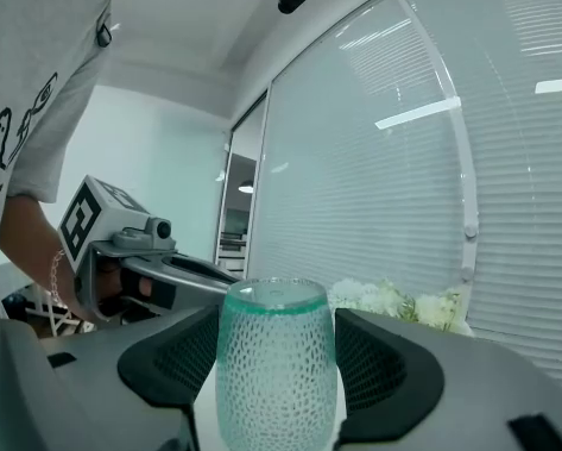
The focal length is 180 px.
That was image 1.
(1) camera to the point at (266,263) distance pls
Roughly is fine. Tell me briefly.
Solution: Maybe 966 millimetres.
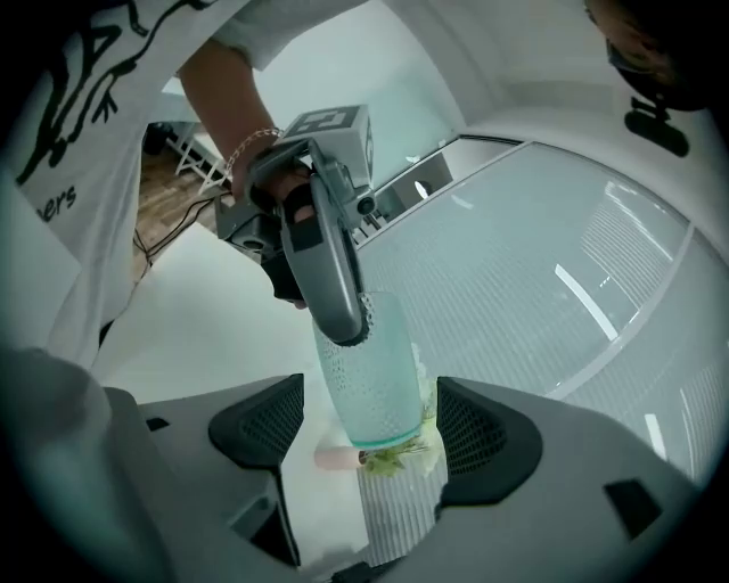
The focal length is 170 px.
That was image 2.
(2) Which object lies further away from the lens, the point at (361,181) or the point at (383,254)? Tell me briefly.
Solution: The point at (383,254) sits farther back.
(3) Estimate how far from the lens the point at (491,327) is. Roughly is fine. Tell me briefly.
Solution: Somewhere near 447 millimetres.
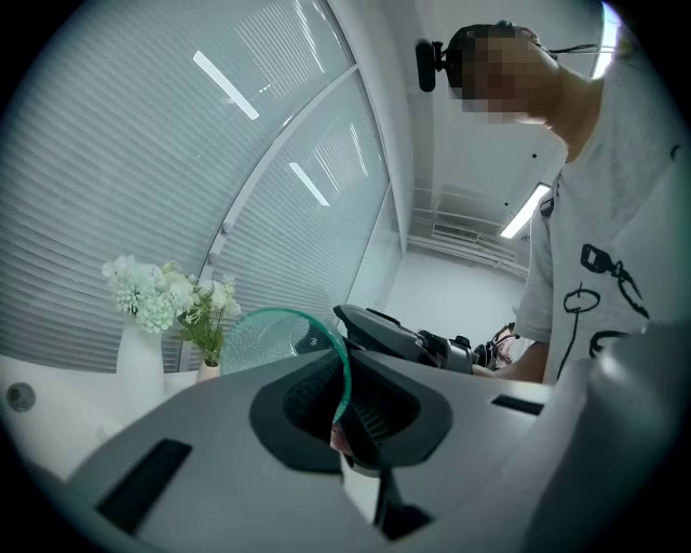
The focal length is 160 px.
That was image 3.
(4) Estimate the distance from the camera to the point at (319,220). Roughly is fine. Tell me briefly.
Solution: 787 millimetres or so.
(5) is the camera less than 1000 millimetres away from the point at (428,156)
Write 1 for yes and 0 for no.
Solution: 0
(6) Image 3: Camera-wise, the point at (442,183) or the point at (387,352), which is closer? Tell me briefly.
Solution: Pretty sure it's the point at (387,352).
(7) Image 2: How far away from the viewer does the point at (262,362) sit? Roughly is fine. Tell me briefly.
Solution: 342 millimetres.
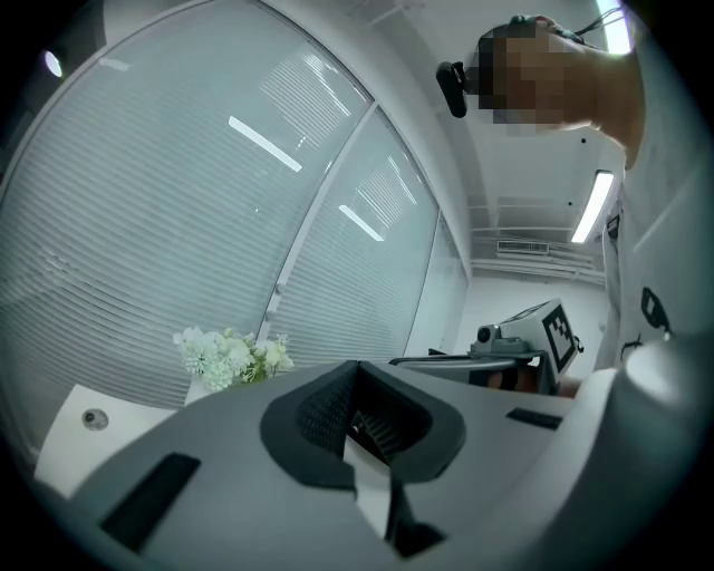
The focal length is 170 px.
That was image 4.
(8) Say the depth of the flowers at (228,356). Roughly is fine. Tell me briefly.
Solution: About 222 millimetres.
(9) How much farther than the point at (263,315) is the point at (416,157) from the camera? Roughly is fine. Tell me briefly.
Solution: The gap is 562 millimetres.
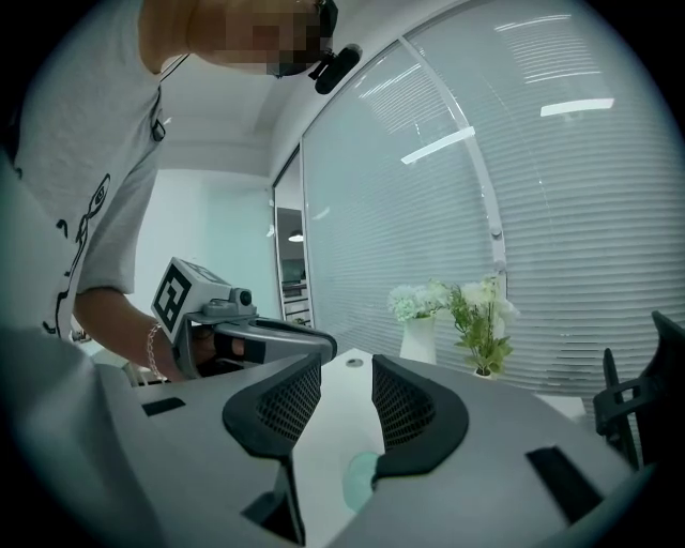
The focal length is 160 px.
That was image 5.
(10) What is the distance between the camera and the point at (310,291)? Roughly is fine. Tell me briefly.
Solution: It's about 1165 millimetres away.
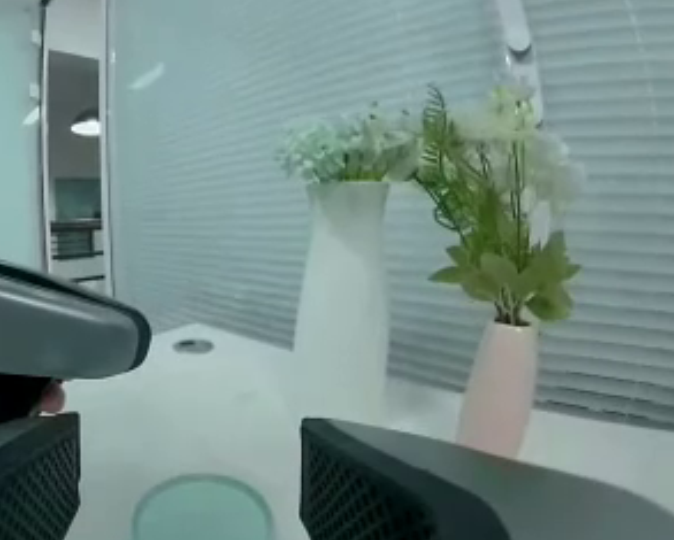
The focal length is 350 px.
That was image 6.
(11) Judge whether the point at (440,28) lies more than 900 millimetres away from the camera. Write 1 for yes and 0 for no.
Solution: 0
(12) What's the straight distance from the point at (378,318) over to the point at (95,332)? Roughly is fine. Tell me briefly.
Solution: Roughly 258 millimetres.
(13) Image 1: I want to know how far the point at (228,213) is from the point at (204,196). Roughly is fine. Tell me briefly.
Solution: Approximately 327 millimetres.
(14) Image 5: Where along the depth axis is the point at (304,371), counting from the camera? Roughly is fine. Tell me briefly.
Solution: The depth is 86 millimetres.
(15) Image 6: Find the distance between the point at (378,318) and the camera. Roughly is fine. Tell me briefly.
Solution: The camera is 325 millimetres from the point at (378,318).
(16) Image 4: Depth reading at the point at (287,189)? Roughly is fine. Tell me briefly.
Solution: The depth is 517 millimetres.
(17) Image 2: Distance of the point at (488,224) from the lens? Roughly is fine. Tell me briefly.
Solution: Close to 621 millimetres.
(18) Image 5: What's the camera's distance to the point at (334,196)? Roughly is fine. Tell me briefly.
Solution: Somewhere near 886 millimetres.
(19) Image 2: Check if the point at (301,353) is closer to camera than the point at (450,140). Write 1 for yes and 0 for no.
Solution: 1
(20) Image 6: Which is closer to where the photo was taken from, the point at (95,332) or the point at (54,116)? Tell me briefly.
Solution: Pretty sure it's the point at (95,332).
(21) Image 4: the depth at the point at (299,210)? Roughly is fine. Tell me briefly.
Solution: Its depth is about 563 millimetres.
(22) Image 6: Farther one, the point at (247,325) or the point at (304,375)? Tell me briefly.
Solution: The point at (247,325) lies farther out.
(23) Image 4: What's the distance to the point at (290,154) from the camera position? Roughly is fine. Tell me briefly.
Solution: 497 millimetres from the camera.
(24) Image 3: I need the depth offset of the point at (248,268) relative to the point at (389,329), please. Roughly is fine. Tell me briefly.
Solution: 386 millimetres farther.
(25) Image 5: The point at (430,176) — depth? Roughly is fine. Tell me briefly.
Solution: Looks like 478 millimetres.
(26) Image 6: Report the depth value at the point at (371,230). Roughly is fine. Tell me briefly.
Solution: Approximately 316 millimetres.
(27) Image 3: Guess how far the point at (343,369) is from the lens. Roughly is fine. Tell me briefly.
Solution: Depth: 97 millimetres.
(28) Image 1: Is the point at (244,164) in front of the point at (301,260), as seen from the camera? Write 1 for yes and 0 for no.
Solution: 0
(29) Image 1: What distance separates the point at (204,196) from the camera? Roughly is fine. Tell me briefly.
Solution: Its depth is about 1845 millimetres.
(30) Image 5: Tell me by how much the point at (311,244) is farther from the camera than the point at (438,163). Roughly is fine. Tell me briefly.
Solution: That's about 664 millimetres.
